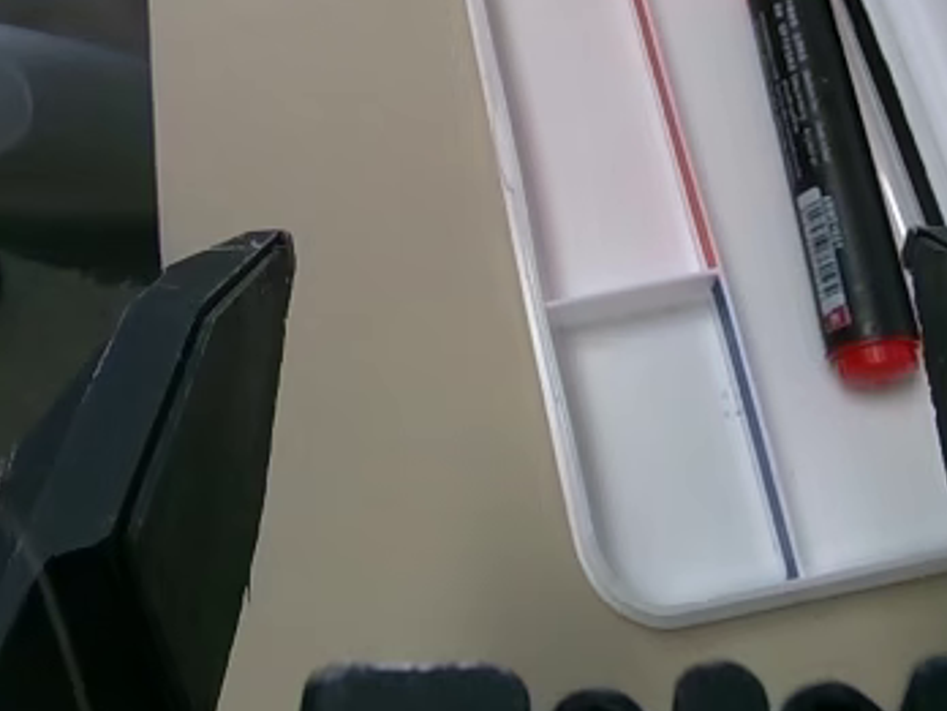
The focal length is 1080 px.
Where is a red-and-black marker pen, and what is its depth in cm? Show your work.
Pixel: (855, 279)
Edge pixels: (780, 134), (860, 116)
Apparent size = √((860 - 780)² + (134 - 116)²) = 82 px
True size ≈ 1.7 cm
Distance from the camera = focal length × true size / apparent size = 1080 × 1.7 / 82 = 22.4 cm
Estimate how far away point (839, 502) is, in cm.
20.7
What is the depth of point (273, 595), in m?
0.215
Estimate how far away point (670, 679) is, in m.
0.202
